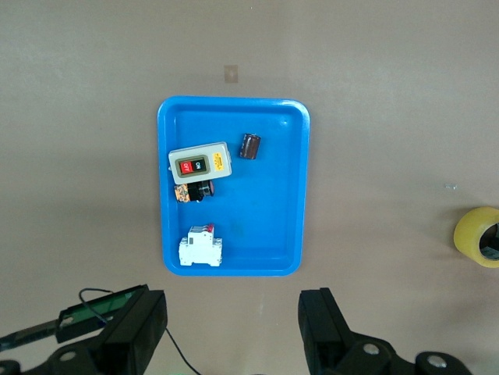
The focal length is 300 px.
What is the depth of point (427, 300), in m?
0.653
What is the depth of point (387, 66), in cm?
54.0
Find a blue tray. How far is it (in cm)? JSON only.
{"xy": [290, 196], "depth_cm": 58.1}
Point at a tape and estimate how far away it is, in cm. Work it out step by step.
Position in the image: (476, 237)
Edge pixels: (475, 208), (475, 262)
Span in pixels = 262 - 208 = 54 px
Real span: about 10.7 cm
Distance = focal length * real span / span in pixels = 300 * 10.7 / 54 = 59.4 cm
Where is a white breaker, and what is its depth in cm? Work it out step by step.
Position in the image: (200, 248)
Edge pixels: (179, 245), (221, 245)
Span in pixels = 221 - 179 = 42 px
Real span: about 7.8 cm
Distance = focal length * real span / span in pixels = 300 * 7.8 / 42 = 55.7 cm
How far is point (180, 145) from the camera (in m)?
0.555
